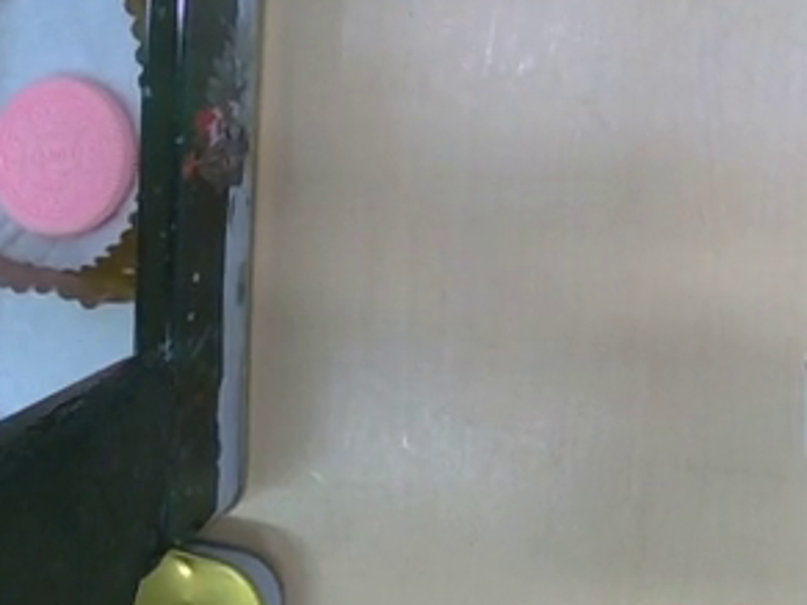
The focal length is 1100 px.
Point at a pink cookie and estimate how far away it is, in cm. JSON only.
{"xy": [62, 145], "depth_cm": 30.0}
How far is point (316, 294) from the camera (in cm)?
30.5
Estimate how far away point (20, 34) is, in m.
0.307
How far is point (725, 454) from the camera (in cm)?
28.5
